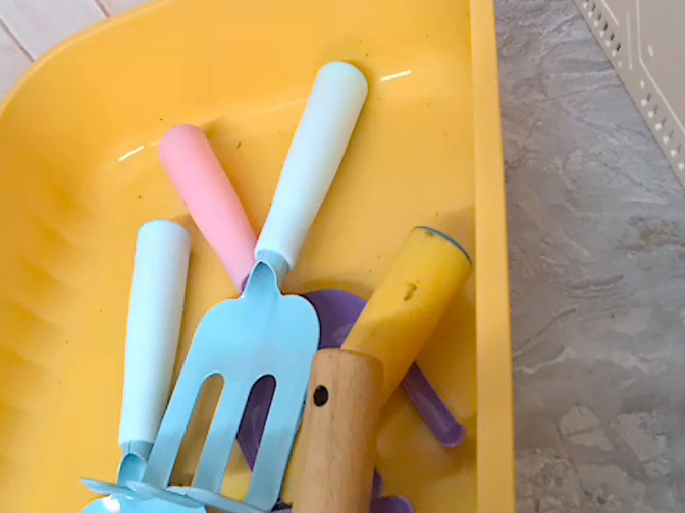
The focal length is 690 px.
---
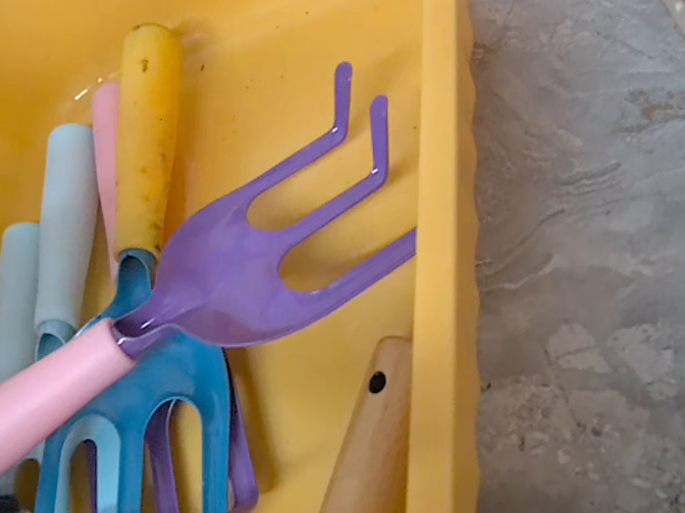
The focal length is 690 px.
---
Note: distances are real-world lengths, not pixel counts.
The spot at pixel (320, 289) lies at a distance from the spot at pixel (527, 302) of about 0.068 m.
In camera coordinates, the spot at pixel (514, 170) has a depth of 0.222 m.
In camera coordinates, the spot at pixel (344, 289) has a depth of 0.222 m.
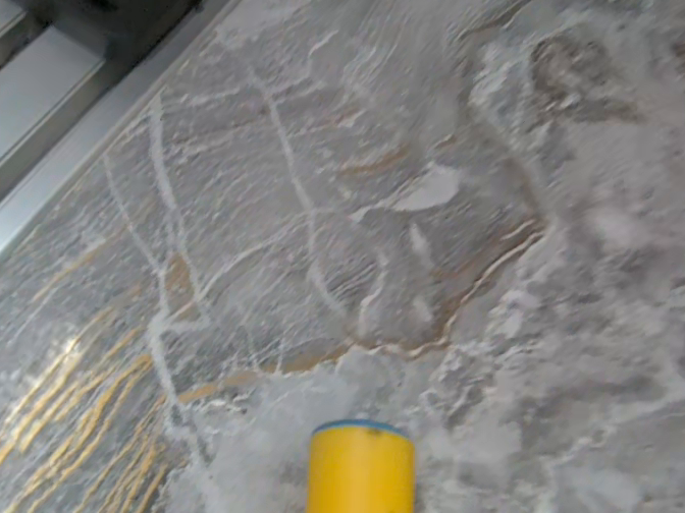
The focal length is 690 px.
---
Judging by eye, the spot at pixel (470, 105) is 0.262 m from the camera.
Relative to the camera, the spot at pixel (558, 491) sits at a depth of 0.190 m.
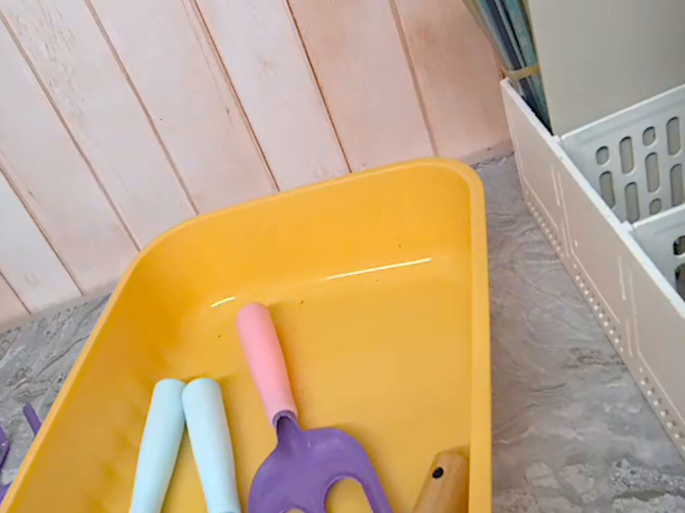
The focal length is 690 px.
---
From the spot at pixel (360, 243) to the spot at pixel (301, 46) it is 0.167 m.
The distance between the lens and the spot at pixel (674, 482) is 0.305 m.
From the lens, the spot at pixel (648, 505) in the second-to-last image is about 0.196 m away.
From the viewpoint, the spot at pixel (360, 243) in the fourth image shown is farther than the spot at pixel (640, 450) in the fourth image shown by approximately 0.152 m.
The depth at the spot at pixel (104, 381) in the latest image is 0.424 m.
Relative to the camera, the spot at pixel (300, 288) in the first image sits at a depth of 0.292 m.
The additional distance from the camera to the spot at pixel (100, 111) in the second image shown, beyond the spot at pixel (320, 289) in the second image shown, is 0.074 m.
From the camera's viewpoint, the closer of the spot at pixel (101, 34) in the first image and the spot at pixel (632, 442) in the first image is the spot at pixel (632, 442) in the first image.
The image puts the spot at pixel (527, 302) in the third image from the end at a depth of 0.201 m.
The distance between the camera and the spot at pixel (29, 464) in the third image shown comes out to 0.155 m.
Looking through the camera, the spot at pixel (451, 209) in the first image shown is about 0.284 m away.
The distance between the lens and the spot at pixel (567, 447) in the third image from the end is 0.179 m.
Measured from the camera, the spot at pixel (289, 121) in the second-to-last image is 0.232 m away.
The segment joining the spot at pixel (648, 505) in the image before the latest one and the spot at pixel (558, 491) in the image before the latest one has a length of 0.029 m.
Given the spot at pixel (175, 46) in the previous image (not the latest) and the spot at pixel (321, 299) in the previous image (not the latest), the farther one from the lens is the spot at pixel (175, 46) in the previous image (not the latest).
